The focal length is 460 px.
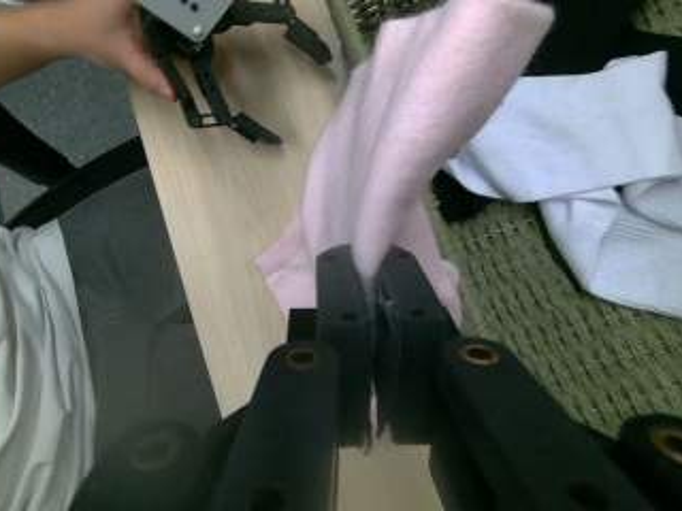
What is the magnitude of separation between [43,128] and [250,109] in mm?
1222

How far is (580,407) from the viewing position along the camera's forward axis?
0.299 metres

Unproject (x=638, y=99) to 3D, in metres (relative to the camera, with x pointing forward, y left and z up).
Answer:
(0.294, -0.185, 0.098)

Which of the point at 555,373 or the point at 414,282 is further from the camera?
the point at 555,373

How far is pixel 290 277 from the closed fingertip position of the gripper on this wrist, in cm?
24.7

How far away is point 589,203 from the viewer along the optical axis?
29.5 cm

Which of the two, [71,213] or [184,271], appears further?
[71,213]

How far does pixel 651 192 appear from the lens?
0.292 metres

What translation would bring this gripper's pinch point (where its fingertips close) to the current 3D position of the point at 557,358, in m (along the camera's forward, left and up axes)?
(0.193, -0.136, -0.061)

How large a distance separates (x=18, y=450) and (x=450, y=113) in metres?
0.460

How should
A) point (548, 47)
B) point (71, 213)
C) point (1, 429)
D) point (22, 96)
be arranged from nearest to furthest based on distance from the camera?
1. point (548, 47)
2. point (1, 429)
3. point (71, 213)
4. point (22, 96)

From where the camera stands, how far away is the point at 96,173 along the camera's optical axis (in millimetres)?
613

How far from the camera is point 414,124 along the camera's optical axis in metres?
0.084

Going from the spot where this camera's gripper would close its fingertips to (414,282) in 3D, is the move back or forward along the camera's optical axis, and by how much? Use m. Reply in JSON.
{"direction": "back", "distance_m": 0.020}

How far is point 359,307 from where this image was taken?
8.5cm

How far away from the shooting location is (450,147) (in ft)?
0.285

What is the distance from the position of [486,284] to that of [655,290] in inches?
3.89

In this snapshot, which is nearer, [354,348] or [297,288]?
[354,348]

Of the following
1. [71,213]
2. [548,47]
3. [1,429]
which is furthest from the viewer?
[71,213]

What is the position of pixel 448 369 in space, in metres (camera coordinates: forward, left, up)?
(0.068, -0.016, -0.017)

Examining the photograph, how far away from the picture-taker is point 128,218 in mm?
495

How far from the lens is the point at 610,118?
0.296 m

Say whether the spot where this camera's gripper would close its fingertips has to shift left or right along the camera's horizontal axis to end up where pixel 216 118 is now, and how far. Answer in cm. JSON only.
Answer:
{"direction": "left", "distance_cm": 9.8}

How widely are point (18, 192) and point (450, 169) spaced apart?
1.430 meters

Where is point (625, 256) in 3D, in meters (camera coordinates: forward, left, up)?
(0.300, -0.180, -0.001)

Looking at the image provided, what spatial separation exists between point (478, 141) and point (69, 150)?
1306 millimetres

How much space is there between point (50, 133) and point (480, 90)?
1.519 metres
